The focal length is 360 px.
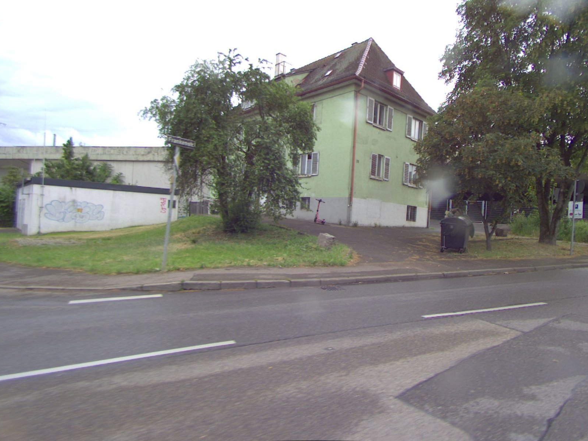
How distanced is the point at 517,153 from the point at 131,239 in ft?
51.2

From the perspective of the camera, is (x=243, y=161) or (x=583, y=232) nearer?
(x=243, y=161)

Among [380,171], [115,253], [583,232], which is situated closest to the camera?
[115,253]

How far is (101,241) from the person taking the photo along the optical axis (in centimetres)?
1605

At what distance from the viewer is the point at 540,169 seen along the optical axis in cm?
1186

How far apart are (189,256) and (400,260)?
21.3ft

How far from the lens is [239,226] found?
51.8 ft

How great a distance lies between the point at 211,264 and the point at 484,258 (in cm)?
949

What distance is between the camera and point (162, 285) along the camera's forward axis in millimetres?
7697

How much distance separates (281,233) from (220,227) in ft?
10.2

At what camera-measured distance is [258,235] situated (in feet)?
48.0

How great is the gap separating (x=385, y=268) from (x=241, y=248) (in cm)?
474

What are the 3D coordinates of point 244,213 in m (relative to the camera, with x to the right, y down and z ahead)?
(-2.08, -0.29, 15.71)

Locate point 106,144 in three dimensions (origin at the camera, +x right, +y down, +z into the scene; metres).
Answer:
(-24.89, -9.66, 50.04)

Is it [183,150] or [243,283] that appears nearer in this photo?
[243,283]

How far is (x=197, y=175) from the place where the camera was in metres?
13.7

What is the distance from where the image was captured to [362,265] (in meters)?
10.4

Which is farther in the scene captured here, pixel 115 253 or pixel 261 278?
pixel 115 253

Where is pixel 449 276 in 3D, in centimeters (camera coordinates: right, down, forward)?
(428, 149, 969)

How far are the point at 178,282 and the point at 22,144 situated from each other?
198ft

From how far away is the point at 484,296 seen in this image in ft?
23.5

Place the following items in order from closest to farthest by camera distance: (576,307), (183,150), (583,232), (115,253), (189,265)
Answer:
1. (576,307)
2. (189,265)
3. (115,253)
4. (183,150)
5. (583,232)

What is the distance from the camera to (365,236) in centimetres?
1581
